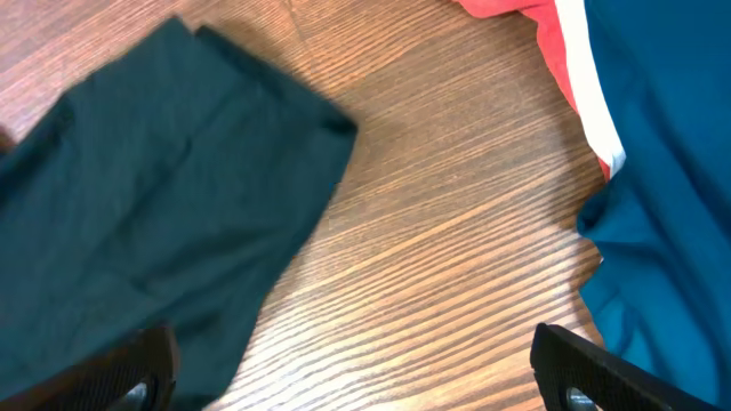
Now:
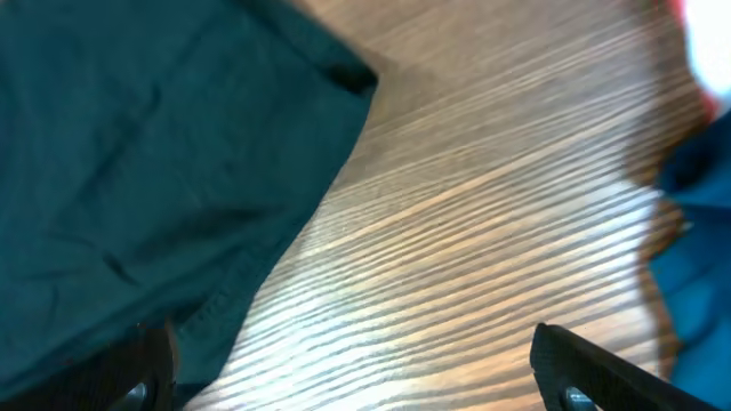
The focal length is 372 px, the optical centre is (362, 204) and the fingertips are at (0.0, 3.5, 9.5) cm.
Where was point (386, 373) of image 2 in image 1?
[373, 397]
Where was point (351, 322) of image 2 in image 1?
[342, 349]
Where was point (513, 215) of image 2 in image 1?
[471, 254]
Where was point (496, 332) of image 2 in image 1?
[464, 355]
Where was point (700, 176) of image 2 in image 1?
[600, 219]
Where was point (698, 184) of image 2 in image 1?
[599, 225]
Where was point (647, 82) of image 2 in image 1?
[558, 153]
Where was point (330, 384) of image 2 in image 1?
[324, 408]
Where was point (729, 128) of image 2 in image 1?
[618, 182]
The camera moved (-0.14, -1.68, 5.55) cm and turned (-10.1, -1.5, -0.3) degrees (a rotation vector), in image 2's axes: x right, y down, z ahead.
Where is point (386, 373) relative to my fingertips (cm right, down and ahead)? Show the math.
Match in image 1: (373, 397)
Lens distortion: small
Without the rotation = (373, 397) rotated by (10.1, 1.5, 0.3) degrees = (381, 320)
Parallax in y = 320 − 373 = -53 px
Pixels from centre = 320 − 204 = 116 px
Depth = (focal length × move down − pixels from centre × move ahead) / parallax = (372 × (-1.68) − 116 × 5.55) / (-53) = (-624.96 − 643.8) / (-53) = -1268.76 / (-53) = 23.9 cm
Right of the camera = (x − centre x) × depth / focal length = (386 − 362) × 23.9 / 372 = 1.5 cm
Down from the camera = (y − centre y) × depth / focal length = (373 − 204) × 23.9 / 372 = 10.9 cm
Offset = (right, down, depth) − fingertips = (1.5, 10.9, 23.9) − (0.0, 3.5, 9.5) = (1.5, 7.4, 14.4) cm
Is that point where the fingertips would close? no
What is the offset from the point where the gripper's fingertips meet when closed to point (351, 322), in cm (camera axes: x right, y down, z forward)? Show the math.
Match in image 1: (342, 349)
Lens distortion: small
Without the rotation = (342, 349) rotated by (10.1, 1.5, 0.3) degrees = (352, 277)
Parallax in y = 277 − 322 = -45 px
Pixels from centre = 277 − 204 = 73 px
Depth = (focal length × move down − pixels from centre × move ahead) / parallax = (372 × (-1.68) − 73 × 5.55) / (-45) = (-624.96 − 405.15) / (-45) = -1030.11 / (-45) = 22.9 cm
Right of the camera = (x − centre x) × depth / focal length = (351 − 362) × 22.9 / 372 = -0.7 cm
Down from the camera = (y − centre y) × depth / focal length = (322 − 204) × 22.9 / 372 = 7.3 cm
Offset = (right, down, depth) − fingertips = (-0.7, 7.3, 22.9) − (0.0, 3.5, 9.5) = (-0.7, 3.8, 13.4) cm
Is that point where the fingertips would close? no
